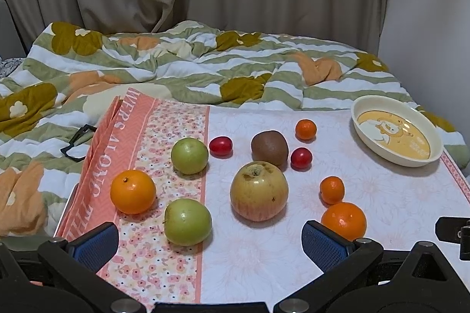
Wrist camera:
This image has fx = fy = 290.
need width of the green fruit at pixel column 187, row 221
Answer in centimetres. 5.2
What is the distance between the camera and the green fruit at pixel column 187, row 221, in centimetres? 30.2
